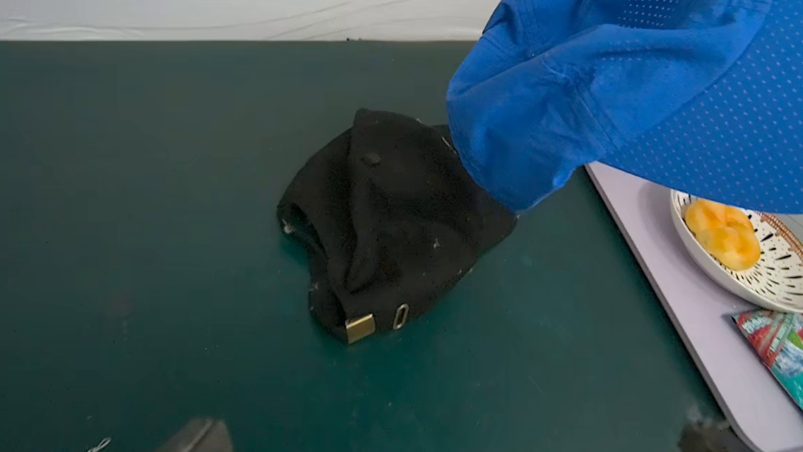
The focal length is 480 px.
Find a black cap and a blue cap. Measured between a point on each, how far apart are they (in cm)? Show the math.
Black cap: at (391, 218), depth ~ 37.2 cm
Blue cap: at (698, 49), depth ~ 20.0 cm
Gap across the image ~ 17.0 cm
Depth gap = 37.2 - 20.0 = 17.2 cm
Distance = sqrt(gap across the image**2 + depth gap**2) = sqrt(17.0**2 + 17.2**2) = 24.2 cm
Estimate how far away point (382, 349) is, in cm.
35.7
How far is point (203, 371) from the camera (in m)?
0.301
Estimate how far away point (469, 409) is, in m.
0.349
